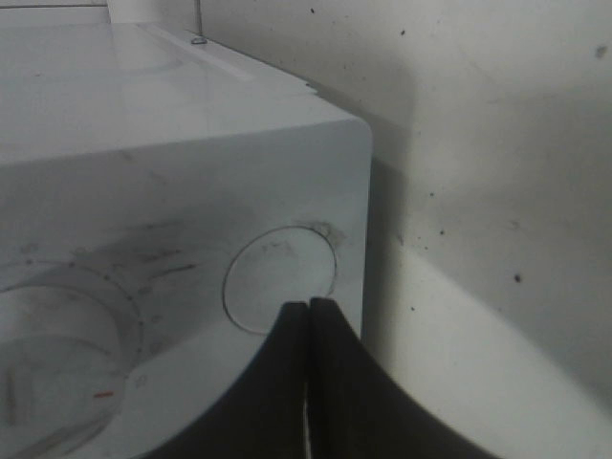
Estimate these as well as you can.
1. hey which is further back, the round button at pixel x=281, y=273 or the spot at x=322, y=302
the round button at pixel x=281, y=273
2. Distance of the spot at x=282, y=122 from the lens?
around 0.129m
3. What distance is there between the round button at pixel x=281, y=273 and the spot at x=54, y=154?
around 0.067m
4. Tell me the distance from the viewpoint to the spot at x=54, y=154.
around 0.104m
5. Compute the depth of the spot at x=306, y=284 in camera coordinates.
around 0.146m
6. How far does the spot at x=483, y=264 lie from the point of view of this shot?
around 0.126m
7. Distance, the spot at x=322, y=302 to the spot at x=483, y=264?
around 0.045m
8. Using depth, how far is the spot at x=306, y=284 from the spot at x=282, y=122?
around 0.050m
